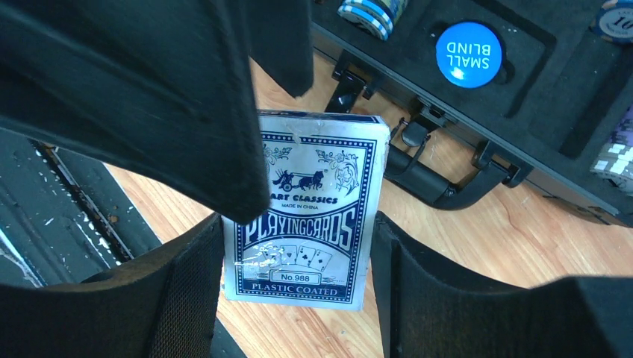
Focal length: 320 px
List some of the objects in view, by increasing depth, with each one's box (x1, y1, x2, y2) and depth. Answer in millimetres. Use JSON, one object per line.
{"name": "poker chip", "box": [337, 4, 389, 40], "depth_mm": 212}
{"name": "blue small blind button", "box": [436, 22, 502, 88], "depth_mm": 238}

